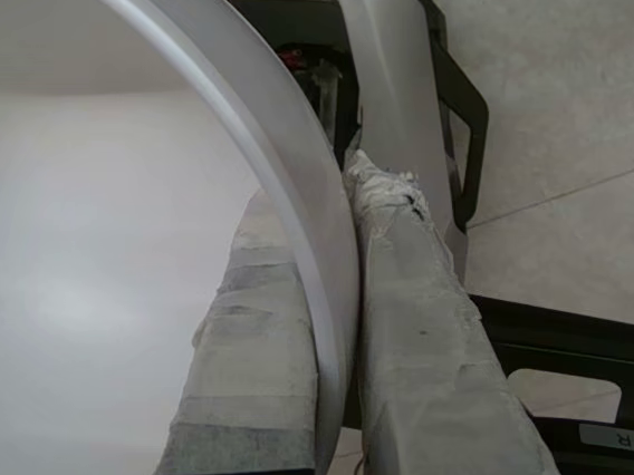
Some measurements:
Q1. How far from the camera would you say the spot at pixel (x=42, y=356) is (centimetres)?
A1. The camera is 15.6 centimetres from the spot at pixel (x=42, y=356).

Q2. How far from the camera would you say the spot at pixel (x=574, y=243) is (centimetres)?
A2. The camera is 111.4 centimetres from the spot at pixel (x=574, y=243).

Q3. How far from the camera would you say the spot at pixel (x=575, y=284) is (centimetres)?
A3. The camera is 114.3 centimetres from the spot at pixel (x=575, y=284).

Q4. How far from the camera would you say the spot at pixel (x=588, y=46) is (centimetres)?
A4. The camera is 98.9 centimetres from the spot at pixel (x=588, y=46).

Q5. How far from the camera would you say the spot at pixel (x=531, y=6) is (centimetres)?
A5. The camera is 98.3 centimetres from the spot at pixel (x=531, y=6).

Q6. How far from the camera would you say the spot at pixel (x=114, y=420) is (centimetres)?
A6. The camera is 15.7 centimetres from the spot at pixel (x=114, y=420).

